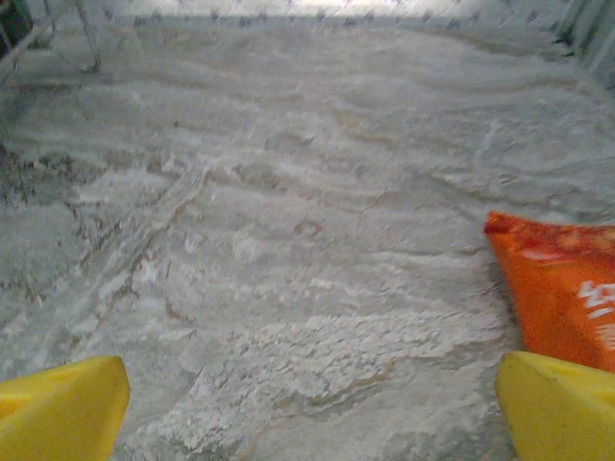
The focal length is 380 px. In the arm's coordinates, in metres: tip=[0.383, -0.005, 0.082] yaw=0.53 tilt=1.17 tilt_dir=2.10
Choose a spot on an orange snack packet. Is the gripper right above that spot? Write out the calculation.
Orange snack packet: at (558, 266)
Spot straight below the gripper: (312, 438)
Offset right in the picture ≈ 0.103 m
Offset up in the picture ≈ 0.055 m
Picture right, in the arm's axes = (cos(yaw), sin(yaw)) = (cos(0.53), sin(0.53)) = (0.863, 0.506)
Picture up, in the arm's axes = (-sin(yaw), cos(yaw)) = (-0.506, 0.863)
Move = offset right × picture right + offset up × picture up = 0.103 × (0.863, 0.506) + 0.055 × (-0.506, 0.863) = (0.061, 0.100) m
Target = tip + move = (0.383, -0.005) + (0.061, 0.100) = (0.444, 0.095) m
Length of the move = √(0.061² + 0.100²) = 0.117 m
Lined up (within 0.02 m)? 0.117 ≥ 0.02, so no
